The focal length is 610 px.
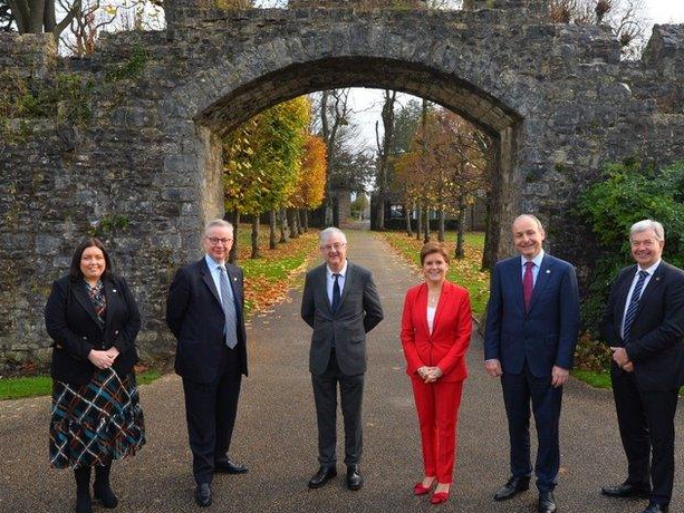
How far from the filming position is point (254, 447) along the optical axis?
207 inches

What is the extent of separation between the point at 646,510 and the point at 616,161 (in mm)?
5204

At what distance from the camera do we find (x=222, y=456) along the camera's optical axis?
15.7ft

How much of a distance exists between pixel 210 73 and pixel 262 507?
5534 mm

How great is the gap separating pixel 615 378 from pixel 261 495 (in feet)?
8.73

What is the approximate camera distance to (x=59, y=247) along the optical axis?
26.0 ft

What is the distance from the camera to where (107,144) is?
7850 mm

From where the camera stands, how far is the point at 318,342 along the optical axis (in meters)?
4.53

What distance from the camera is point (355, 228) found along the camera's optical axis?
55.7 metres

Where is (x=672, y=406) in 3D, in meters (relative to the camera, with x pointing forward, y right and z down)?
(3.94, 2.19, 1.00)

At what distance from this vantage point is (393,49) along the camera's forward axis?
772 cm

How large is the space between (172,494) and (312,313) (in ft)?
5.41

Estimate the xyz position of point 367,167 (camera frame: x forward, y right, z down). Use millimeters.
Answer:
(52802, 2264, -7653)

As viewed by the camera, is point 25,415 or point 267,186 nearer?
point 25,415

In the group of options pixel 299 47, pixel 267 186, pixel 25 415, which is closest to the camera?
pixel 25 415

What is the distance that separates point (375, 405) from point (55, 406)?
131 inches

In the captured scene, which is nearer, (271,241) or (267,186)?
(267,186)

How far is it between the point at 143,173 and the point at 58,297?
412 cm

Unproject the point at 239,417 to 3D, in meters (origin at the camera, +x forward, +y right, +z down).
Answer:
(6.07, -1.02, 1.61)

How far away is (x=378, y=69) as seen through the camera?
27.1ft

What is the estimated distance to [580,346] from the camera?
25.7 ft

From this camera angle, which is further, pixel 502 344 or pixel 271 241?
pixel 271 241

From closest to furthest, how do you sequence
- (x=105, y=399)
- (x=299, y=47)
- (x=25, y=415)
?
(x=105, y=399) → (x=25, y=415) → (x=299, y=47)
